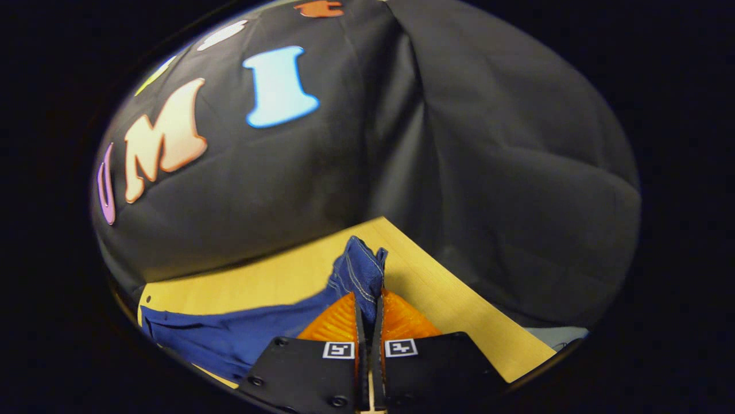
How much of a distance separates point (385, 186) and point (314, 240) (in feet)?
0.935

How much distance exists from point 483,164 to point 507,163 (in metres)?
0.087

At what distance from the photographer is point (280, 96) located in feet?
1.018

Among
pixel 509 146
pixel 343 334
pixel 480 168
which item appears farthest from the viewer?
pixel 480 168

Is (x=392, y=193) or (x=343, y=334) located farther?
(x=392, y=193)

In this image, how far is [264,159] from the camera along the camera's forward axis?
368 millimetres

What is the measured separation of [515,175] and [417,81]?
0.460m

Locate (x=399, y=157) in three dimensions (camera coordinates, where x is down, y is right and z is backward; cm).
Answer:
(-19.0, 9.8, -54.7)

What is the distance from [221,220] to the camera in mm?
368

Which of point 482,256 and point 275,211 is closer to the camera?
point 275,211

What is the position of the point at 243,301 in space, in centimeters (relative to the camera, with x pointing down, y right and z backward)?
(26.1, -32.0, -33.1)

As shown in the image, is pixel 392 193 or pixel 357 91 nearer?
pixel 357 91

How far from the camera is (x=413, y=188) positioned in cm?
59.8

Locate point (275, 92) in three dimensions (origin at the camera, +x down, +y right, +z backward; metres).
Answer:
(-0.314, -0.216, -0.299)

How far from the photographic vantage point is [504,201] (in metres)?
0.446

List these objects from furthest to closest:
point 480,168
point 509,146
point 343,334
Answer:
point 480,168
point 509,146
point 343,334

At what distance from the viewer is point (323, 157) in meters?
0.433

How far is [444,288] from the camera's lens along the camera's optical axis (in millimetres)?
294

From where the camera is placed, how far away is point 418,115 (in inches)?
20.24

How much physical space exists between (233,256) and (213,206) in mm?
191

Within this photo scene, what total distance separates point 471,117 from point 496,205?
312 mm

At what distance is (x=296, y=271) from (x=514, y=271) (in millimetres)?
725

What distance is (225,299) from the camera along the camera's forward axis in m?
0.330
